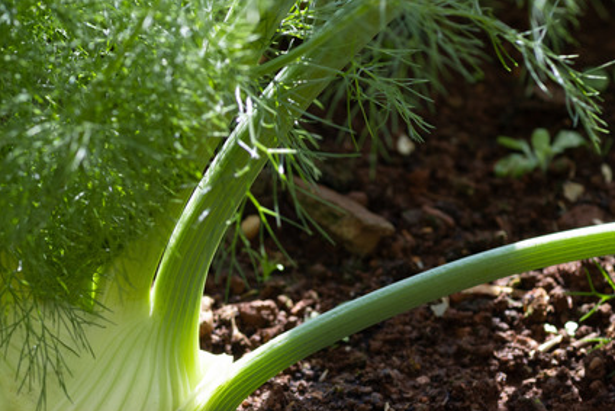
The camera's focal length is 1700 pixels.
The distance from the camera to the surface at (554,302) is 56.9 cm.
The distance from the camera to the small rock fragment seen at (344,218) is 60.9 cm.
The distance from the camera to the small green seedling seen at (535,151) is 65.0 cm.
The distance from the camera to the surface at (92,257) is 48.2 cm.
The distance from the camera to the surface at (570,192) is 63.5 cm.
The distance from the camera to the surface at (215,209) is 48.5 cm.
